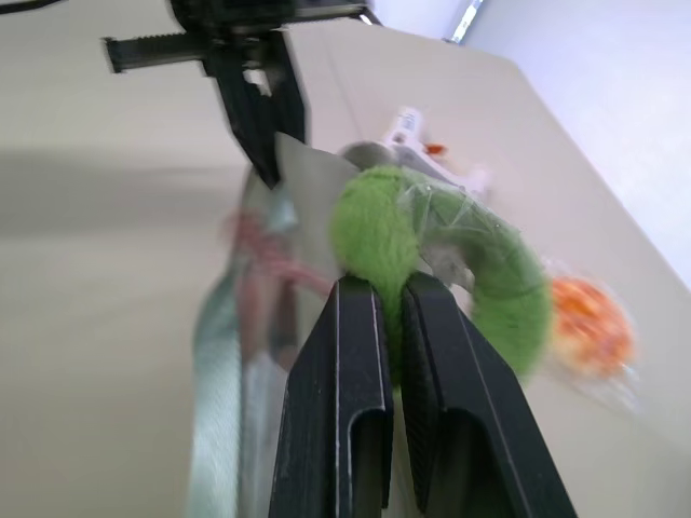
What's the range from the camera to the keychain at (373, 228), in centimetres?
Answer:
roughly 9.0 centimetres
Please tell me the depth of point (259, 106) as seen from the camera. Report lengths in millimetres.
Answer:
roughly 193 millimetres
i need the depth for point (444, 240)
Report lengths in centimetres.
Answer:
roughly 10.4 centimetres
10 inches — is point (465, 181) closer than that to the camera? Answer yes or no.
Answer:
no
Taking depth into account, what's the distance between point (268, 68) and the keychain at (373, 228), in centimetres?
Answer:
roughly 14.3 centimetres
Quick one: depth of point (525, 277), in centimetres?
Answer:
roughly 10.1 centimetres
